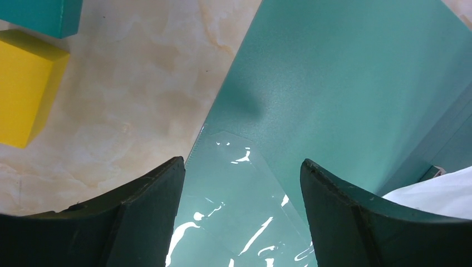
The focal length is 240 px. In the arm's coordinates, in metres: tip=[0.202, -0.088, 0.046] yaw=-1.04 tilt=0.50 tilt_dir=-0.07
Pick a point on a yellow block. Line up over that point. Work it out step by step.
Yellow block: pixel (25, 89)
Where the gripper would land: (225, 138)
Gap right in the picture ≈ -0.100 m
Gap up in the picture ≈ 0.053 m
Picture right, in the arm's axes = (cos(yaw), sin(yaw)) = (cos(-1.04), sin(-1.04)) = (0.506, -0.862)
Picture up, in the arm's axes = (-sin(yaw), cos(yaw)) = (0.862, 0.506)
Move = gap right · picture right + gap up · picture up = -0.100 · (0.506, -0.862) + 0.053 · (0.862, 0.506) = (-0.005, 0.113) m
Goal = tip + move = (0.202, -0.088) + (-0.005, 0.113) = (0.197, 0.025) m
Length of the move = √((-0.005)² + 0.113²) = 0.113 m
Lined up already (within 0.02 m)? 0.113 ≥ 0.02, so no
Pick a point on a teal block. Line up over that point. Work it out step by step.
Teal block: pixel (42, 14)
Where the gripper would land: (225, 138)
Gap right in the picture ≈ -0.084 m
Gap up in the picture ≈ 0.084 m
Picture right, in the arm's axes = (cos(yaw), sin(yaw)) = (cos(-1.04), sin(-1.04)) = (0.506, -0.862)
Picture up, in the arm's axes = (-sin(yaw), cos(yaw)) = (0.862, 0.506)
Move = gap right · picture right + gap up · picture up = -0.084 · (0.506, -0.862) + 0.084 · (0.862, 0.506) = (0.030, 0.115) m
Goal = tip + move = (0.202, -0.088) + (0.030, 0.115) = (0.232, 0.027) m
Length of the move = √(0.030² + 0.115²) = 0.119 m
Lined up already (within 0.02 m)? 0.119 ≥ 0.02, so no
